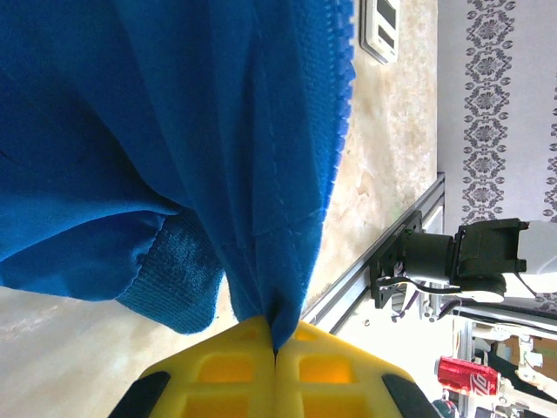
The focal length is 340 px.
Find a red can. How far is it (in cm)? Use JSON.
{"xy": [466, 377], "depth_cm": 70.3}
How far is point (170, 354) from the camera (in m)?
0.173
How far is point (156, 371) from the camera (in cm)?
6.5
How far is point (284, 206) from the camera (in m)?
0.071
